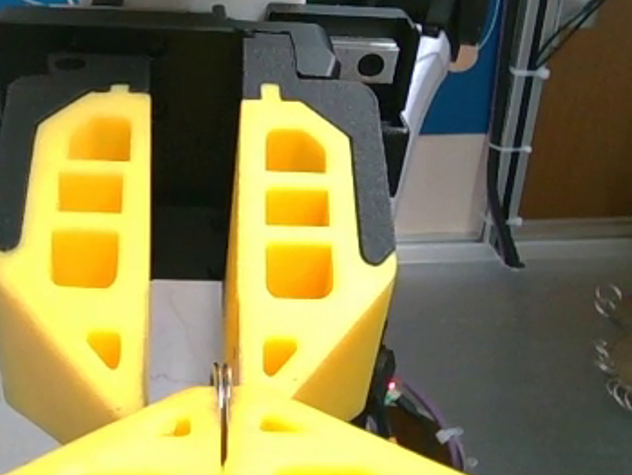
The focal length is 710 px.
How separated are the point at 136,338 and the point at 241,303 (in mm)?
16

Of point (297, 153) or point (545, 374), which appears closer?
point (297, 153)

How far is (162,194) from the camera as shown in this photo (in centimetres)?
16.3

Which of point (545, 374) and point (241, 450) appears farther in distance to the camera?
point (545, 374)

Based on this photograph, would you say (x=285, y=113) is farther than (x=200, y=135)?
No

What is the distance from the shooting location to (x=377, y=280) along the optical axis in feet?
0.377

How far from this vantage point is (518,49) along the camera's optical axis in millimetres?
728

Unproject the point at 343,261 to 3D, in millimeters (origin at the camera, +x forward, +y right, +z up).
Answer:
(115, 4, -4)

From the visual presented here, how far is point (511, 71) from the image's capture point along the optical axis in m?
0.740

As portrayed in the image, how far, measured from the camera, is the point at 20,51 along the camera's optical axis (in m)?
0.136

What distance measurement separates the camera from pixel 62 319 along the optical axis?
0.102m

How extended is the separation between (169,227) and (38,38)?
0.053m

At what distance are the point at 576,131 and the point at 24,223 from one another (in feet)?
3.415

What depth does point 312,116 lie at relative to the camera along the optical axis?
0.434 feet

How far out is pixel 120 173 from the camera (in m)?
0.118

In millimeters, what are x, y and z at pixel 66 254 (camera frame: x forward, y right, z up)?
(111, -40, -3)

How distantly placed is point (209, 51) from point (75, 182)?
0.043m
